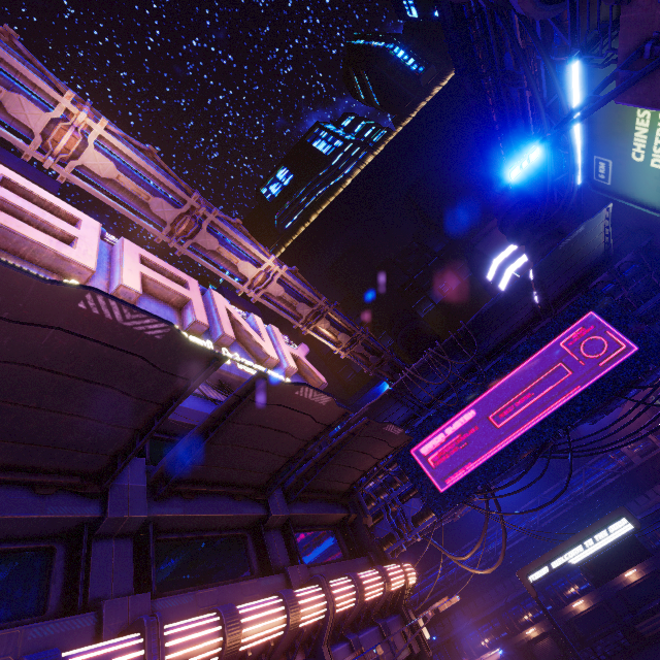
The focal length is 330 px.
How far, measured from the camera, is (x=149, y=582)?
7.29 m

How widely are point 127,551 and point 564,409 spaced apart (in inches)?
737

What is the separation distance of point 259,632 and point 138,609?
8.21 feet

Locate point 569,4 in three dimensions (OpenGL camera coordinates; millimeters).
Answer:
(4989, 6771, -6867)

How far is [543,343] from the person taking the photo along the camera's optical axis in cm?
1745

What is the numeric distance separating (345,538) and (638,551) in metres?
11.3

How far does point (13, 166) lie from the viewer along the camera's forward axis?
16.1 meters

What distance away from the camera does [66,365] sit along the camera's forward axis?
17.9 ft

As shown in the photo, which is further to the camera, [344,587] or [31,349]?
[344,587]

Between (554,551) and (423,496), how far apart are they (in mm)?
6178

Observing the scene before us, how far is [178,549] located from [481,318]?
14.8m

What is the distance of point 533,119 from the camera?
2198 cm

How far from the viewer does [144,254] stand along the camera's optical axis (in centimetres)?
1288

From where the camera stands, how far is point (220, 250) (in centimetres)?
1703

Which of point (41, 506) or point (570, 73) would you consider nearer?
point (41, 506)

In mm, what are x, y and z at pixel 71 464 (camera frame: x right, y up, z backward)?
(-5305, -2764, -6777)

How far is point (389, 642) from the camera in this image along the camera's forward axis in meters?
10.7

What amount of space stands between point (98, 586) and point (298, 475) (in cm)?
626

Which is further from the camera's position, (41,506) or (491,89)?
(491,89)

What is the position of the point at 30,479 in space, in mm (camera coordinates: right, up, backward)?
(-5677, -2824, -6254)

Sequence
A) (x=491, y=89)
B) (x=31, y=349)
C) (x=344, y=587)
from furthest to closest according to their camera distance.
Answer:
(x=491, y=89)
(x=344, y=587)
(x=31, y=349)

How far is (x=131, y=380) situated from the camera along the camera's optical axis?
6184mm

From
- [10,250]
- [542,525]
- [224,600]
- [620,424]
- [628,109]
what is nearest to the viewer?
[224,600]
